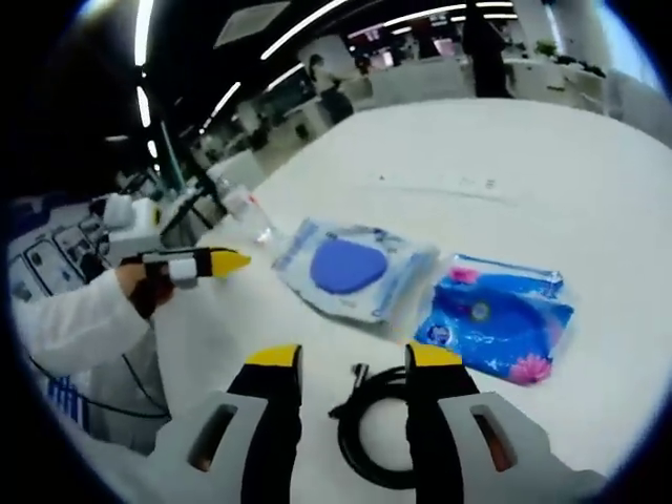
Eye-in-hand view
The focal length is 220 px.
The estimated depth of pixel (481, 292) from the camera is 16 cm.
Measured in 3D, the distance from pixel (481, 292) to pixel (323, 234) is 23 cm.
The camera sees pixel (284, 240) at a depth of 39 cm.
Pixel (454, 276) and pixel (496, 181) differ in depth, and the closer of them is pixel (454, 276).
